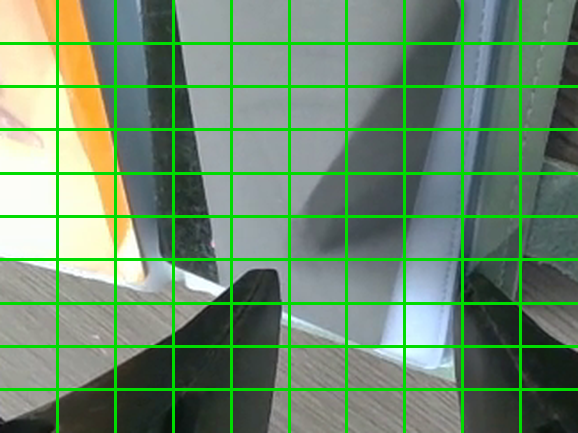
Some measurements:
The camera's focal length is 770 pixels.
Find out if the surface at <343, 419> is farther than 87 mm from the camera yes
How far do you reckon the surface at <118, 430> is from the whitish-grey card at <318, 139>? 70 mm
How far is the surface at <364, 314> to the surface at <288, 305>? 18 mm
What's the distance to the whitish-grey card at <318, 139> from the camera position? 134 mm
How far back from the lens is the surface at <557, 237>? 127 mm
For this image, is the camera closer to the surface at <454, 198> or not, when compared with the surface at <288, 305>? yes
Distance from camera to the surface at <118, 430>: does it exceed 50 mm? yes
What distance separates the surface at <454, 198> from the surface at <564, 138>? 21 mm
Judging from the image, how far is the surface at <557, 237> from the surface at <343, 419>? 95 mm
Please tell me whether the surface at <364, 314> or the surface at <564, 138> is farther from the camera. the surface at <364, 314>
